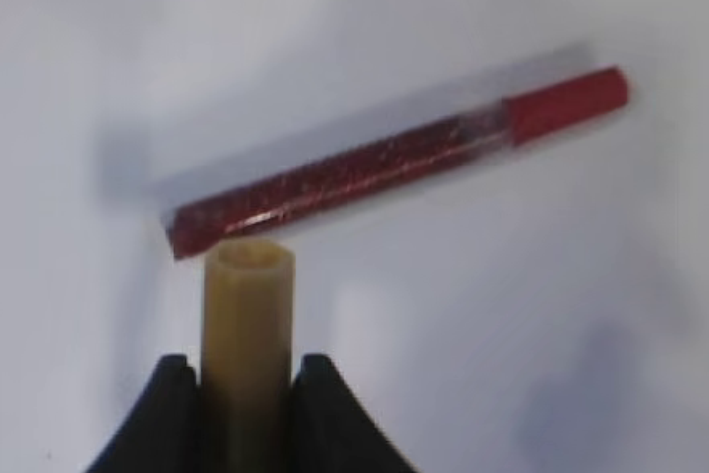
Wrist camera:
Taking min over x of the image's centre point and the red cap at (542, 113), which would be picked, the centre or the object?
the centre
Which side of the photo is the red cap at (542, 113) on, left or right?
right
